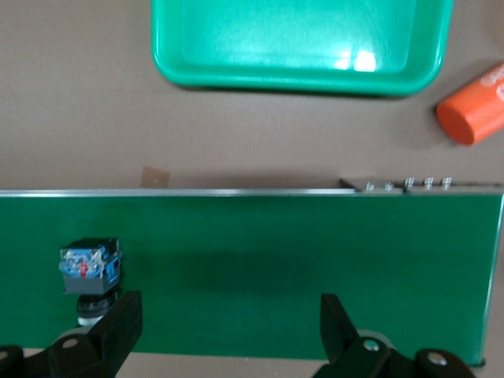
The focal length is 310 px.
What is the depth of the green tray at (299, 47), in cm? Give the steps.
True size: about 25.3 cm
Edge pixels: (151, 48), (445, 48)
Size in the image = 445 - 151 = 294 px
Depth = focal length * true size / size in the image = 310 * 25.3 / 294 = 26.7 cm
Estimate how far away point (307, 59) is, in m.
0.283
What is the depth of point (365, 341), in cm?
10.6
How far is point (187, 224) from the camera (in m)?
0.248
